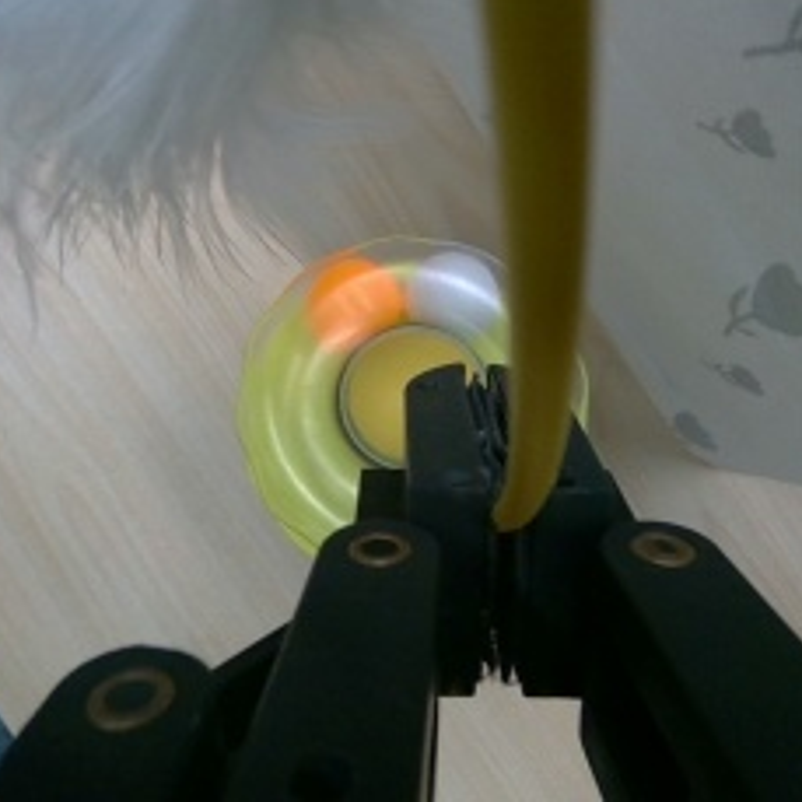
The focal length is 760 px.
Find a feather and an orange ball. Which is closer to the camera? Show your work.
Feather: at (57, 96), depth ≈ 27.3 cm
Orange ball: at (355, 299), depth ≈ 17.0 cm
Compare the depths: 17.0 < 27.3
Answer: orange ball
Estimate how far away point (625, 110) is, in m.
0.19
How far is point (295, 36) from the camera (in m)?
0.29
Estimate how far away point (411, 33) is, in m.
0.29
